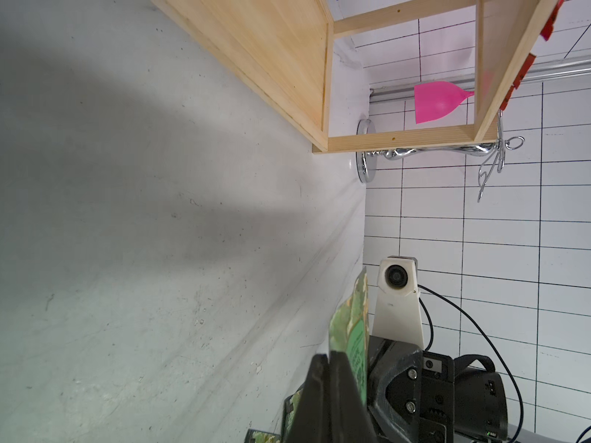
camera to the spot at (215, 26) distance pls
173 mm
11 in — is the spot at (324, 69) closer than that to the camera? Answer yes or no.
no
